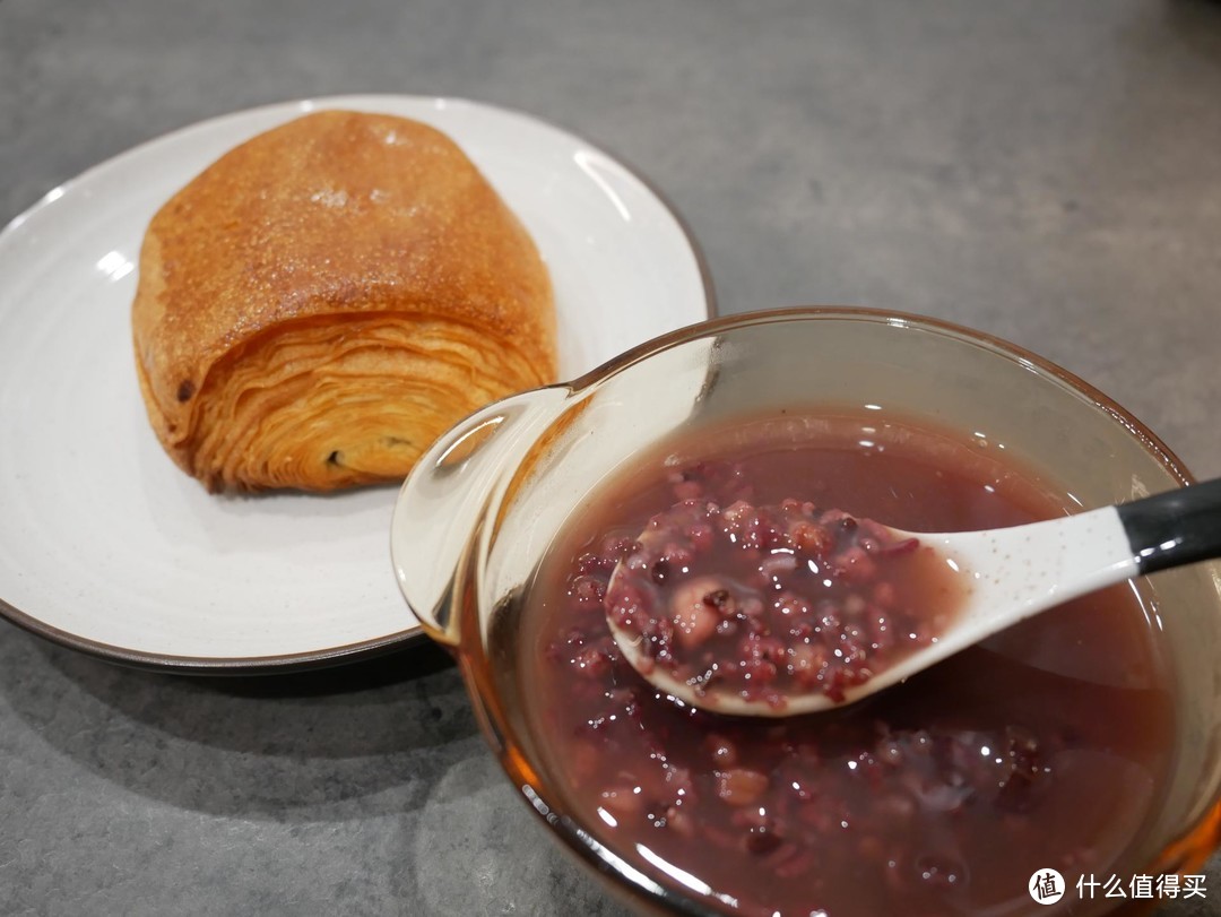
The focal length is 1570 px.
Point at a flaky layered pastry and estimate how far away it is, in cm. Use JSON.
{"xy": [334, 305], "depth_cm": 37.9}
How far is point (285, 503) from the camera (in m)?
0.40
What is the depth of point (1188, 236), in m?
0.49
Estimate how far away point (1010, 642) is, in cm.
30.9
